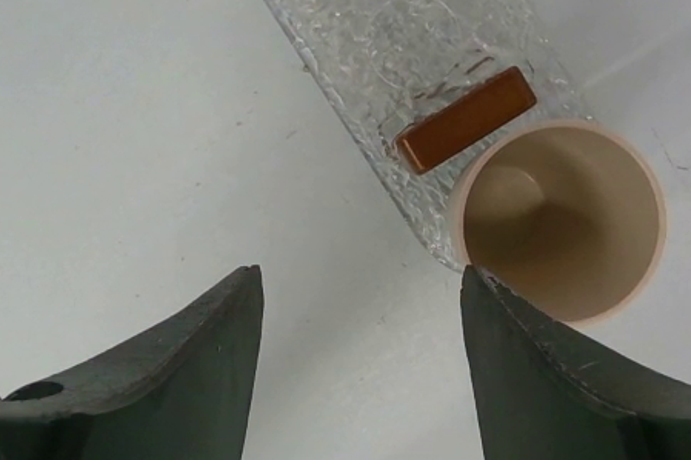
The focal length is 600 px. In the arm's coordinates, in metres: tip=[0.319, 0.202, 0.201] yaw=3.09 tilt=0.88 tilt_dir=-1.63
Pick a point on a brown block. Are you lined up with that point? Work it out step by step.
Brown block: pixel (436, 139)
Where the gripper would land if it went straight down: (360, 238)
Gap right in the picture ≈ 0.032 m
Gap up in the picture ≈ 0.046 m
Picture right, in the arm's axes = (cos(yaw), sin(yaw)) = (cos(3.09), sin(3.09)) = (-0.999, 0.052)
Picture up, in the arm's axes = (-sin(yaw), cos(yaw)) = (-0.052, -0.999)
Move = gap right * picture right + gap up * picture up = 0.032 * (-0.999, 0.052) + 0.046 * (-0.052, -0.999) = (-0.034, -0.044) m
Goal = tip + move = (0.319, 0.202) + (-0.034, -0.044) = (0.285, 0.158) m
Distance to move = sqrt((-0.034)^2 + (-0.044)^2) = 0.056 m
Lined up (within 0.02 m)? 0.056 >= 0.02, so no
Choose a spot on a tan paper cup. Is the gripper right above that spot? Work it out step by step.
Tan paper cup: pixel (559, 211)
Where the gripper would land if it went straight down: (360, 238)
Gap right in the picture ≈ 0.102 m
Gap up in the picture ≈ 0.014 m
Picture right, in the arm's axes = (cos(yaw), sin(yaw)) = (cos(3.09), sin(3.09)) = (-0.999, 0.052)
Picture up, in the arm's axes = (-sin(yaw), cos(yaw)) = (-0.052, -0.999)
Move = gap right * picture right + gap up * picture up = 0.102 * (-0.999, 0.052) + 0.014 * (-0.052, -0.999) = (-0.103, -0.009) m
Goal = tip + move = (0.319, 0.202) + (-0.103, -0.009) = (0.216, 0.193) m
Distance to move = sqrt((-0.103)^2 + (-0.009)^2) = 0.103 m
Lined up (within 0.02 m)? 0.103 >= 0.02, so no
